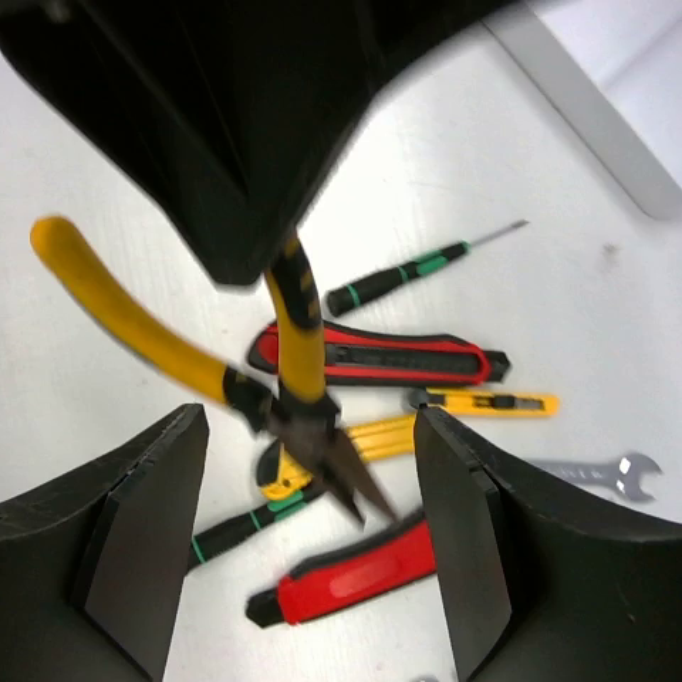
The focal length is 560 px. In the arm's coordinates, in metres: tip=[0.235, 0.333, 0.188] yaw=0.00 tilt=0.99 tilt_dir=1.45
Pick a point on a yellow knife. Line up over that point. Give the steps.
Yellow knife: at (490, 405)
Spot straight below the gripper: (298, 416)
Offset right in the image ≈ 0.143 m
Offset up in the image ≈ 0.002 m
Image right, in the arm's axes = (cos(yaw), sin(yaw)) = (cos(0.00), sin(0.00)) = (1.000, 0.000)
Image up, in the arm's axes = (-sin(yaw), cos(yaw)) = (0.000, 1.000)
Move = offset right × image right + offset up × image up = 0.143 × (1.000, 0.000) + 0.002 × (0.000, 1.000) = (0.143, 0.002) m
Target = tip + move = (0.235, 0.333) + (0.143, 0.002) = (0.378, 0.335) m
Length of the move = √(0.143² + 0.002²) = 0.143 m
Lined up before moving (within 0.02 m)? 0.143 ≥ 0.02, so no
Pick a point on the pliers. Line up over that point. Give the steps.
Pliers: at (284, 377)
Spot straight below the gripper: (298, 416)
Offset right in the image ≈ -0.005 m
Offset up in the image ≈ 0.011 m
Image right, in the arm's axes = (cos(yaw), sin(yaw)) = (cos(0.00), sin(0.00)) = (1.000, 0.000)
Image up, in the arm's axes = (-sin(yaw), cos(yaw)) = (0.000, 1.000)
Move = offset right × image right + offset up × image up = -0.005 × (1.000, 0.000) + 0.011 × (0.000, 1.000) = (-0.005, 0.011) m
Target = tip + move = (0.235, 0.333) + (-0.005, 0.011) = (0.230, 0.344) m
Length of the move = √((-0.005)² + 0.011²) = 0.012 m
Lined up before moving (within 0.02 m)? 0.012 < 0.02, so yes
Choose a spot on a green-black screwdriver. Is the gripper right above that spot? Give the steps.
Green-black screwdriver: at (412, 273)
Spot straight below the gripper: (298, 416)
Offset right in the image ≈ 0.092 m
Offset up in the image ≈ 0.082 m
Image right, in the arm's axes = (cos(yaw), sin(yaw)) = (cos(0.00), sin(0.00)) = (1.000, 0.000)
Image up, in the arm's axes = (-sin(yaw), cos(yaw)) = (0.000, 1.000)
Move = offset right × image right + offset up × image up = 0.092 × (1.000, 0.000) + 0.082 × (0.000, 1.000) = (0.092, 0.082) m
Target = tip + move = (0.235, 0.333) + (0.092, 0.082) = (0.327, 0.415) m
Length of the move = √(0.092² + 0.082²) = 0.123 m
Lined up (within 0.02 m)? 0.123 ≥ 0.02, so no
